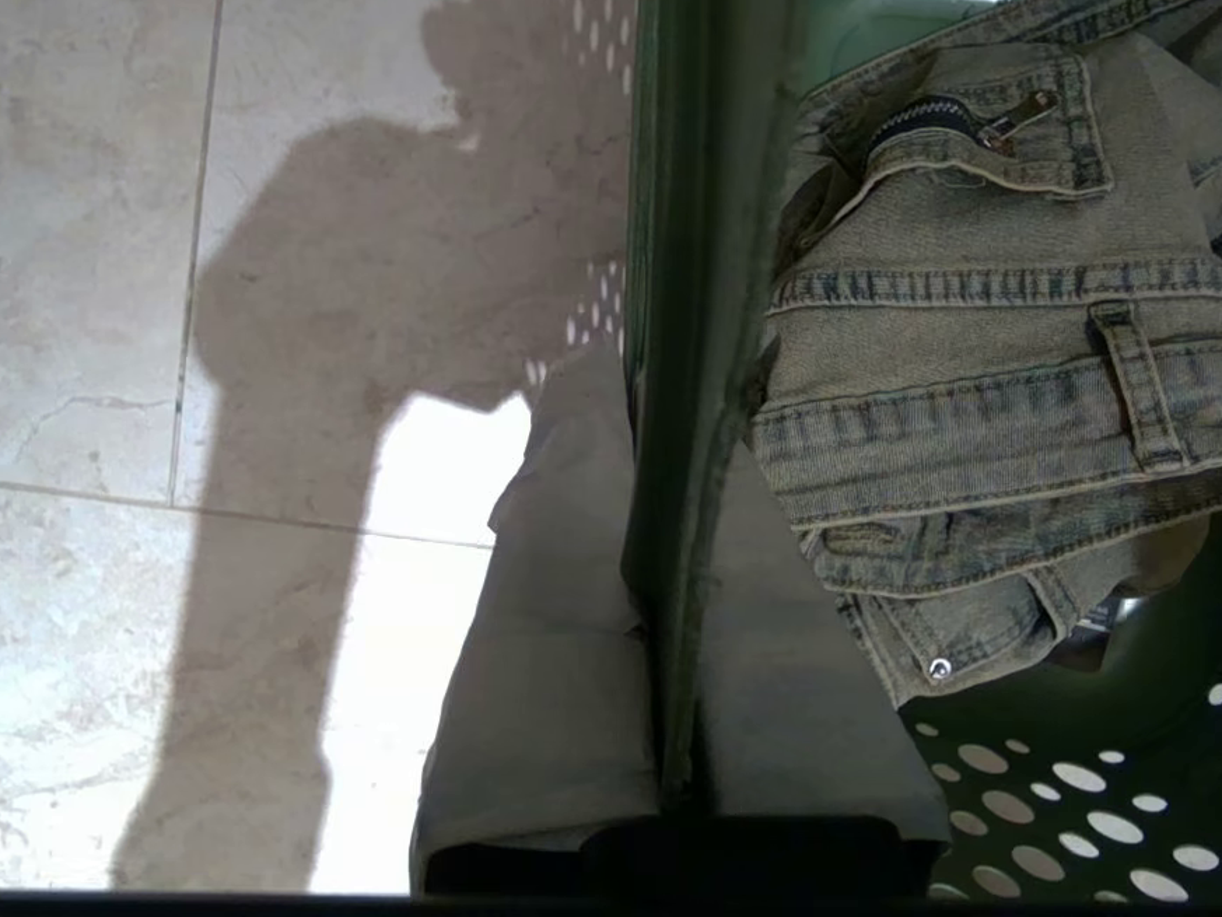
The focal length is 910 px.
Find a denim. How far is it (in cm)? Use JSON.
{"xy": [1039, 338], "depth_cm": 28.4}
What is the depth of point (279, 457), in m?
0.561
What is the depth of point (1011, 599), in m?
0.310
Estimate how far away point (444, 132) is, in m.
0.543
